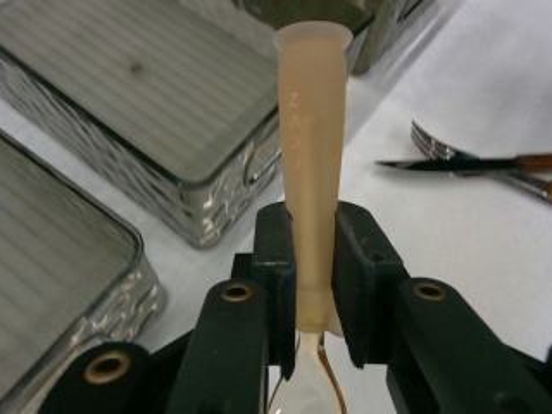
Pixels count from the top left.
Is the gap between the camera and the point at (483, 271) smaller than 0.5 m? Yes
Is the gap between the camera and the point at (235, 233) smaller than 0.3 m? Yes
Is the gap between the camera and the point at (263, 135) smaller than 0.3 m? Yes
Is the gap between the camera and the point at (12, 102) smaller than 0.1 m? No
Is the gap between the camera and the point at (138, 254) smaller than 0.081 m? No
